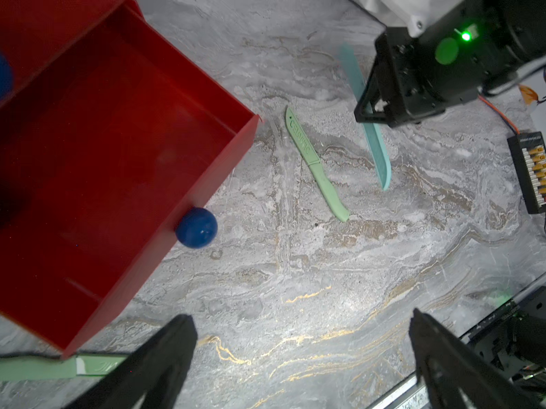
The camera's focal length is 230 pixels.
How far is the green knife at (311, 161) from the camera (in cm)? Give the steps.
True size ≈ 16.4 cm
Edges: (285, 114), (345, 221)
Size in pixels = √((345 - 285)² + (221 - 114)²) = 123 px
Distance from the camera = focal length × true size / size in pixels = 230 × 16.4 / 123 = 30.7 cm
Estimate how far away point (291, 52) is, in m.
0.348
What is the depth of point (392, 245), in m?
0.347
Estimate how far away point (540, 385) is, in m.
0.350
